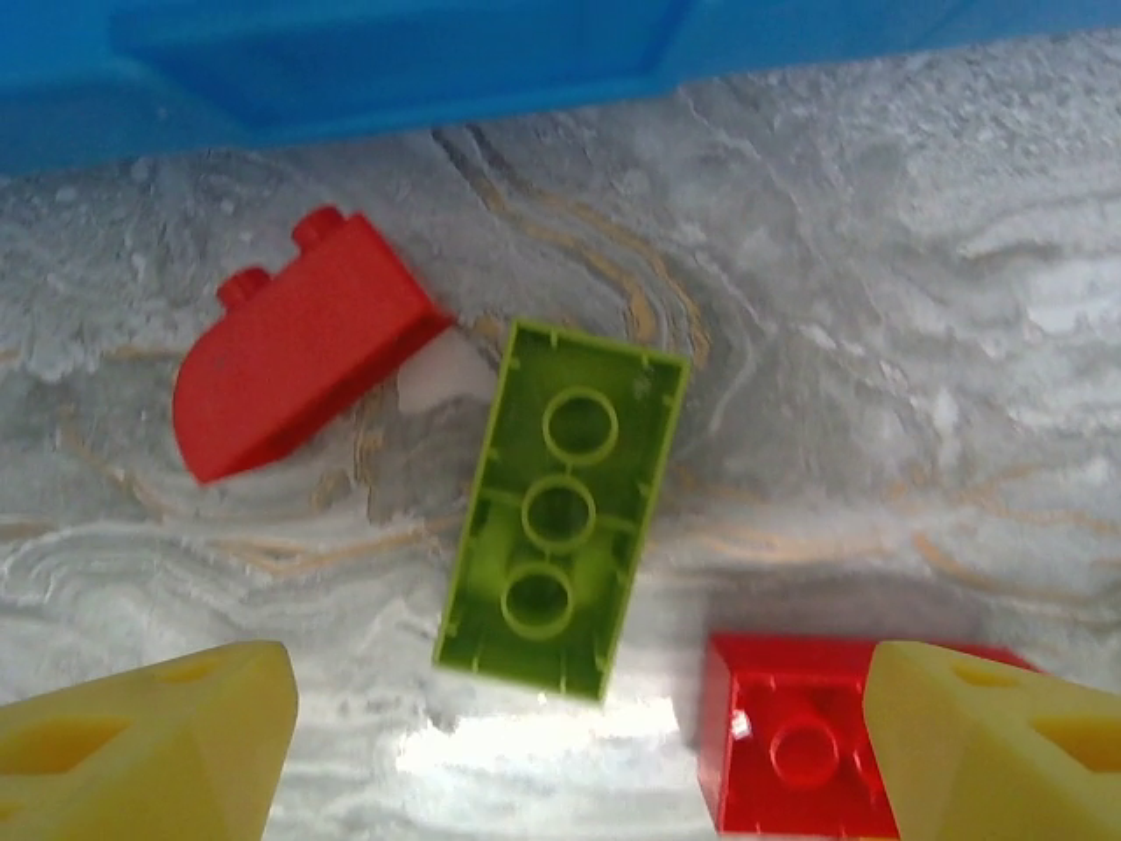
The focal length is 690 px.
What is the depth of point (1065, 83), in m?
0.14
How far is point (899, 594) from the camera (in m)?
0.15
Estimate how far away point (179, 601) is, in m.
0.14
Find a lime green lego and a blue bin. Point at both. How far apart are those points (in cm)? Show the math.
Lime green lego: pixel (585, 410), depth ≈ 12.3 cm
Blue bin: pixel (107, 79), depth ≈ 8.6 cm
Difference in the image plane ≈ 7.4 cm
Depth difference = 12.3 - 8.6 = 3.7 cm
Total distance = √(difference in the image plane² + depth difference²) = √(7.4² + 3.7²) = 8.3 cm
